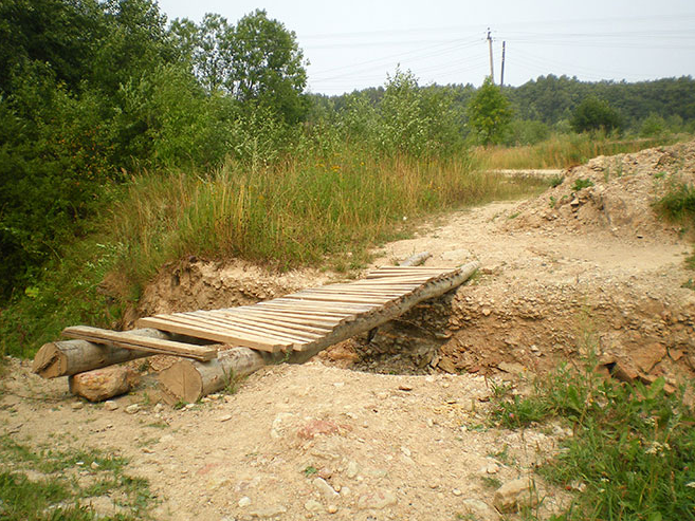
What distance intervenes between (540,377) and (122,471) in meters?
2.67

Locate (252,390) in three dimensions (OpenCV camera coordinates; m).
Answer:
(-0.59, 0.81, 3.04)

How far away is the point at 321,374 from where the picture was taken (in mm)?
3234

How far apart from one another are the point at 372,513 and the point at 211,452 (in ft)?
2.91

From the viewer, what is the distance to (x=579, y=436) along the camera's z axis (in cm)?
250

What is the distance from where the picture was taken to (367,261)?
5.63 metres

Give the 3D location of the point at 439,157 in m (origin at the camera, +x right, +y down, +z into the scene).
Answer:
(1.78, -1.97, 9.68)

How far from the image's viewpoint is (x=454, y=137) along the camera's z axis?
10.5 meters

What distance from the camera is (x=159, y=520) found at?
189 centimetres

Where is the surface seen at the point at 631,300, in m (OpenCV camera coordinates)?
(2.41, 0.34, 4.20)

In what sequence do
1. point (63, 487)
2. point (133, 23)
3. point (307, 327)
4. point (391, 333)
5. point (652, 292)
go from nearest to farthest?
point (63, 487), point (307, 327), point (652, 292), point (391, 333), point (133, 23)

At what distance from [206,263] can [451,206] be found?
170 inches

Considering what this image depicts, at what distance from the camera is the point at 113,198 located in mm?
7163

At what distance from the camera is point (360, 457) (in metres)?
2.31

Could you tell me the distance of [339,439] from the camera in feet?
7.91

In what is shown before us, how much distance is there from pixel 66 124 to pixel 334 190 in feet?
14.6

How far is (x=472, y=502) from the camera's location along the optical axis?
207 cm

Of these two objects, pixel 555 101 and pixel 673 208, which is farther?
pixel 555 101

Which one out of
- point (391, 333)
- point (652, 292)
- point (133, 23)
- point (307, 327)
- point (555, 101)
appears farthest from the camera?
point (555, 101)

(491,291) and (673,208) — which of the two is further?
(673,208)

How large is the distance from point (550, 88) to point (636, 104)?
23.7 meters

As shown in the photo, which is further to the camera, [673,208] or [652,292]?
[673,208]

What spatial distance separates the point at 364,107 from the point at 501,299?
293 inches
